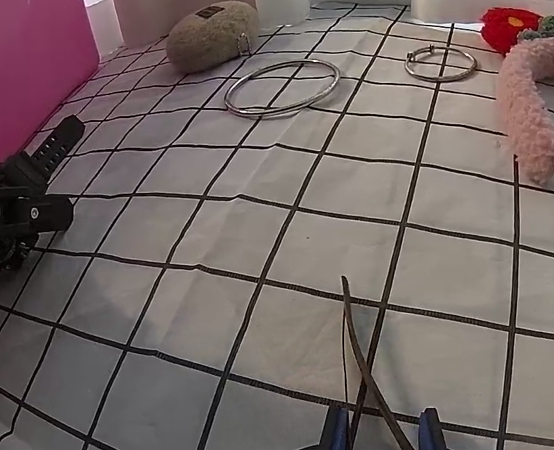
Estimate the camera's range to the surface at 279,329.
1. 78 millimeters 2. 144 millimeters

2

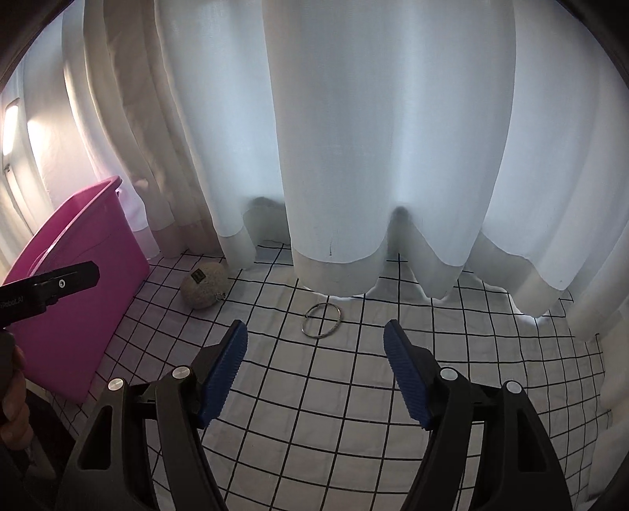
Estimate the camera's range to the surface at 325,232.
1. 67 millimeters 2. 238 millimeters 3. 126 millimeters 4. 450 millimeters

2

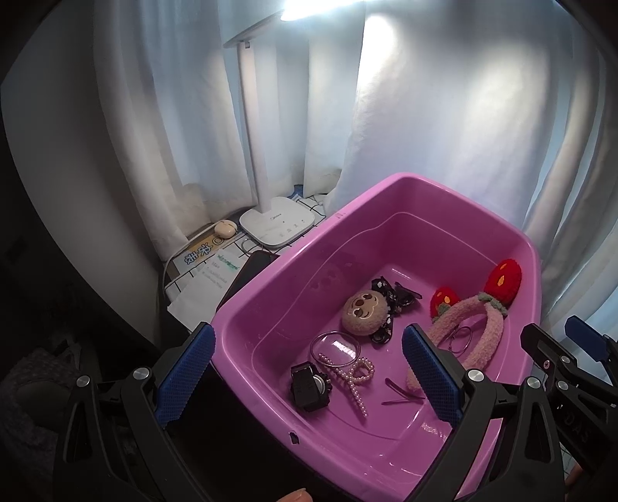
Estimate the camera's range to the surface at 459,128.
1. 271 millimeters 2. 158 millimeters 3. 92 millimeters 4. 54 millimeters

1

